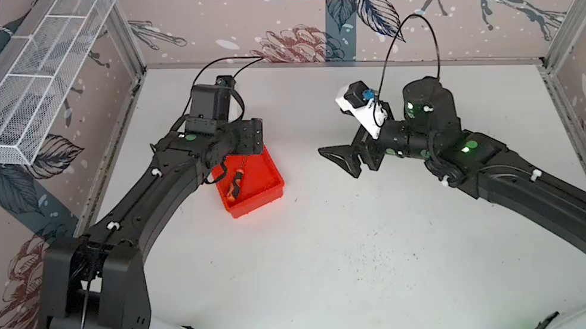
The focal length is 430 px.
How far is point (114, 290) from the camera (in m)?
0.42
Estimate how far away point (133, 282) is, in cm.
43.6
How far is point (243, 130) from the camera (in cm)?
80.1
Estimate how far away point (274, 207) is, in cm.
95.9
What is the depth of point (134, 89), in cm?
123.9
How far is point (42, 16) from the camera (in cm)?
82.1
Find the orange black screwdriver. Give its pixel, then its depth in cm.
(233, 193), 95.4 cm
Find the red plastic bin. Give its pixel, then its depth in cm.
(259, 188), 94.5 cm
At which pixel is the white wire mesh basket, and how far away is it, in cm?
(49, 59), 81.5 cm
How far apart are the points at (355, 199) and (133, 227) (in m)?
0.57
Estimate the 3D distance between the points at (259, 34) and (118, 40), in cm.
37.7
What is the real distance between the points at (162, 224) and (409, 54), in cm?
90.6
